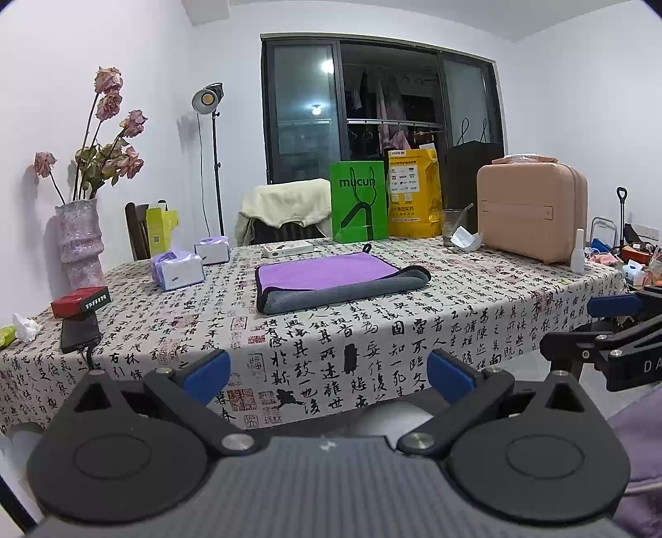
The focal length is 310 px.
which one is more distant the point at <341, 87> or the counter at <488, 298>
point at <341, 87>
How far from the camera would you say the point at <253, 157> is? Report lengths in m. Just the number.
2.124
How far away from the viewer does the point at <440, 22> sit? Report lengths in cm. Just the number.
209.7
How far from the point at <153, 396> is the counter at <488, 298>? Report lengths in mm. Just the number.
468
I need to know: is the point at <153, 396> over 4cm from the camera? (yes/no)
yes
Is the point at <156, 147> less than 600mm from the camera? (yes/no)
no
